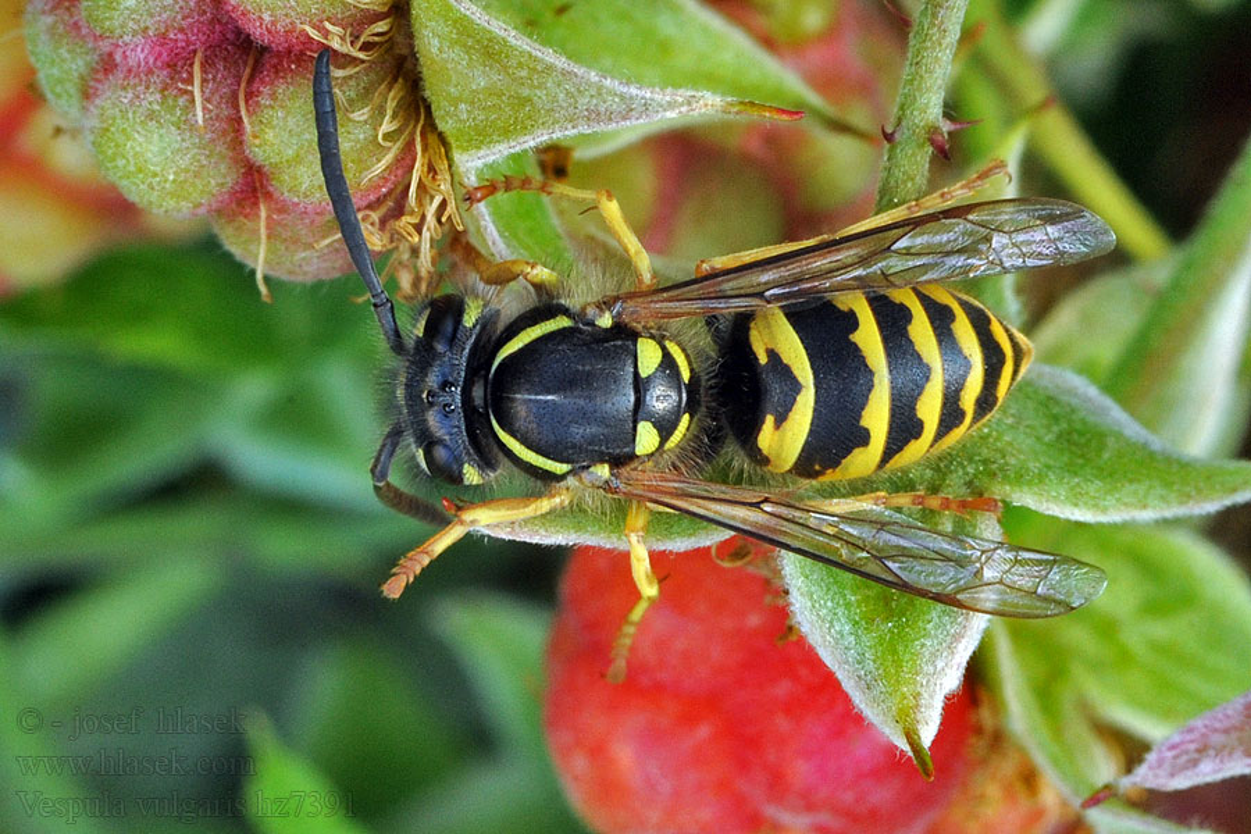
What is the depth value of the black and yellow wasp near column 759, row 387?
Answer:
Roughly 5.2 cm from the viewpoint.
